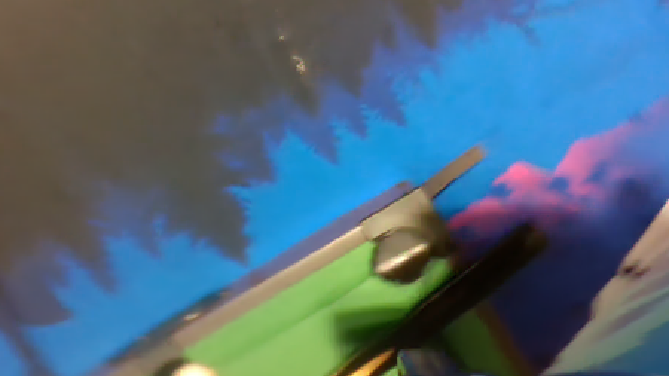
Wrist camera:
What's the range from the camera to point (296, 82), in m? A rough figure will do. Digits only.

0.42

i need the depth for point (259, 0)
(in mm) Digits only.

412

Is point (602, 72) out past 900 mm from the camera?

nope

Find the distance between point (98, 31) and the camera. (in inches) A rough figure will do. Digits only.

16

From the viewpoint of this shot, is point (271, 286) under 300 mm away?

nope

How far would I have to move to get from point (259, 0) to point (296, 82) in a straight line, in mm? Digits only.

54

